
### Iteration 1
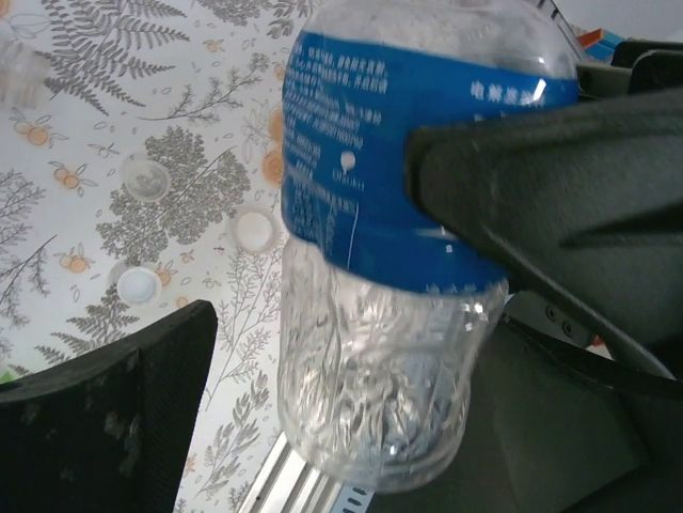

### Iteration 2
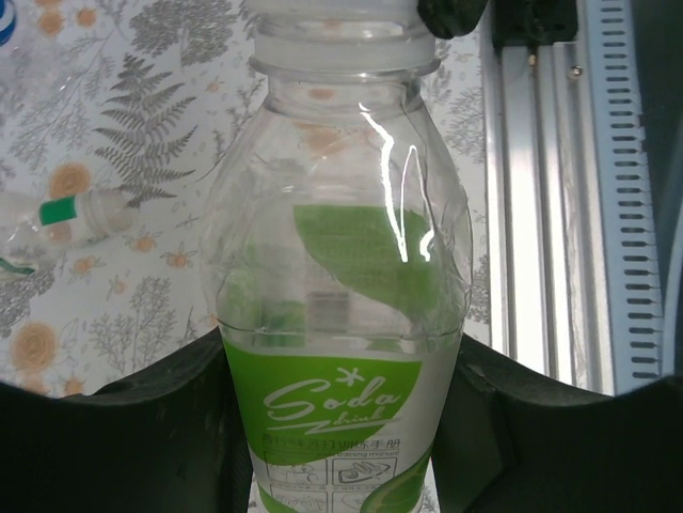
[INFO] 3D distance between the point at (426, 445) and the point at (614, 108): 36.6 cm
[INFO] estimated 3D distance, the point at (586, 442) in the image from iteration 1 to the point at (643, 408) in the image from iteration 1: 1.9 cm
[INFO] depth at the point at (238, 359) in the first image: 36.3 cm
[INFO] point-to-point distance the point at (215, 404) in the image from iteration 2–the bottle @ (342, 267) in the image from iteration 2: 4.1 cm
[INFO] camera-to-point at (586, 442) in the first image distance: 8.2 cm
